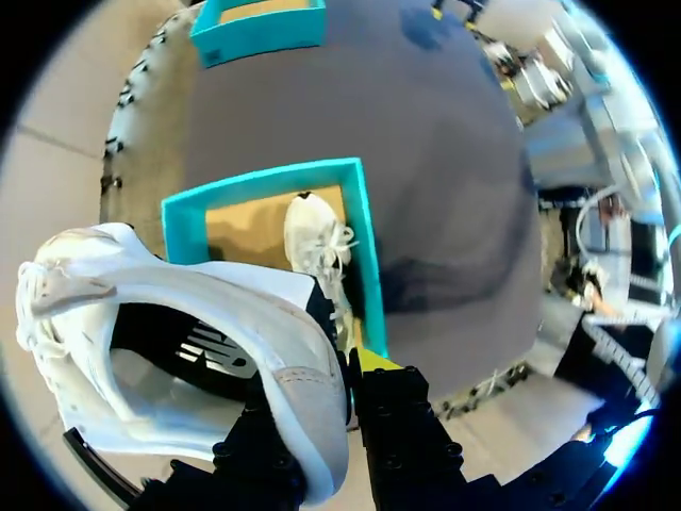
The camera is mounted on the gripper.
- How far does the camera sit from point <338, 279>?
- 0.342 meters.
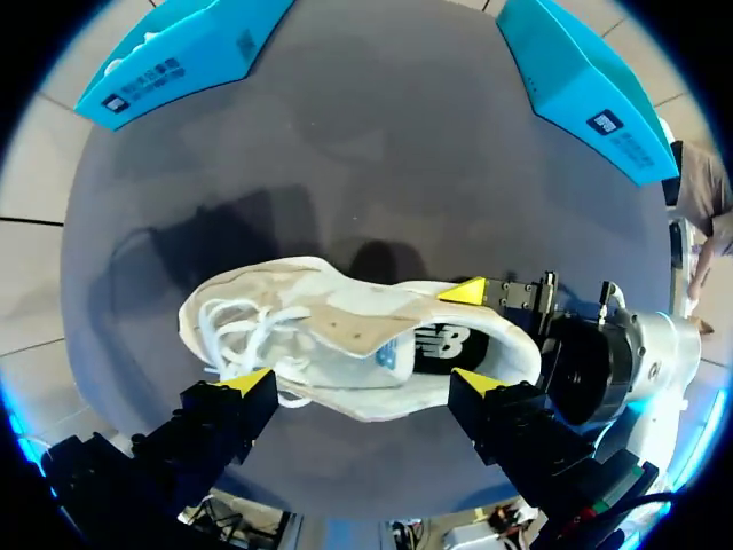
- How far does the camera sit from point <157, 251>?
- 0.222 meters.
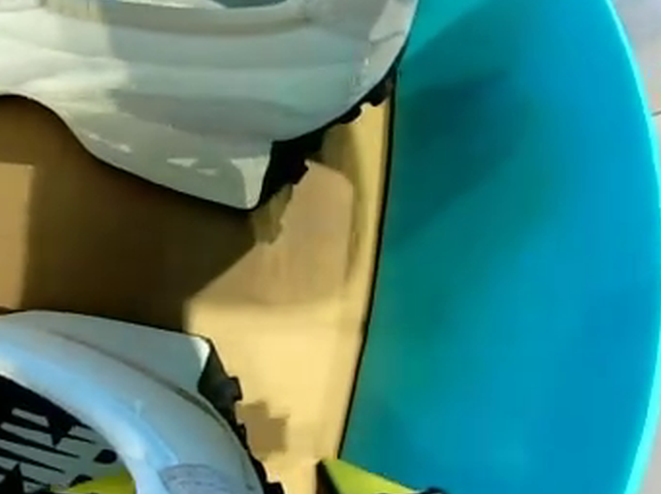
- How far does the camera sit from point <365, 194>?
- 0.199 meters.
